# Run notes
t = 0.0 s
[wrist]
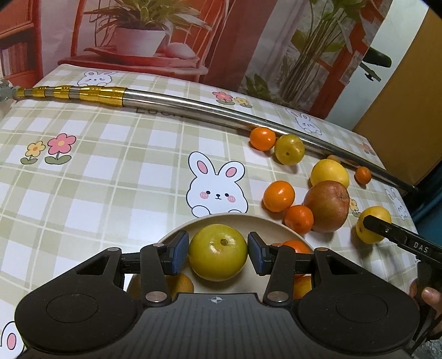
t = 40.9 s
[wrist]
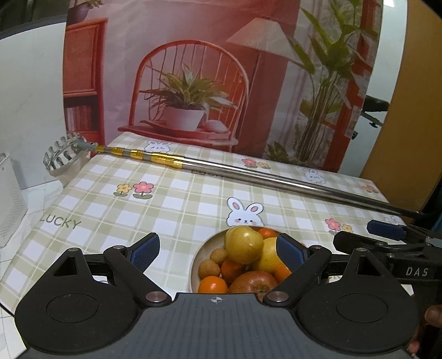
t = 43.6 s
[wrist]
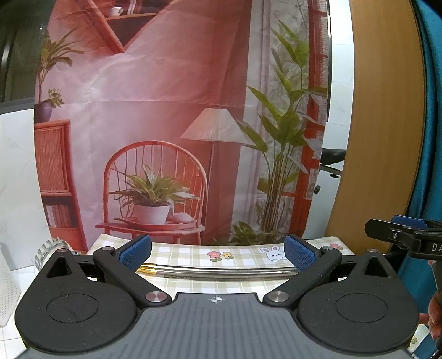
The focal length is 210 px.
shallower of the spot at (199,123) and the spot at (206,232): spot at (199,123)
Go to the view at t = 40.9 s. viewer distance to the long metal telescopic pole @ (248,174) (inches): 17.6
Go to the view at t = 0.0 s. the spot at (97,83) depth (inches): 11.3
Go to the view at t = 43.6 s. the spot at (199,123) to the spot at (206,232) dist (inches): 16.8
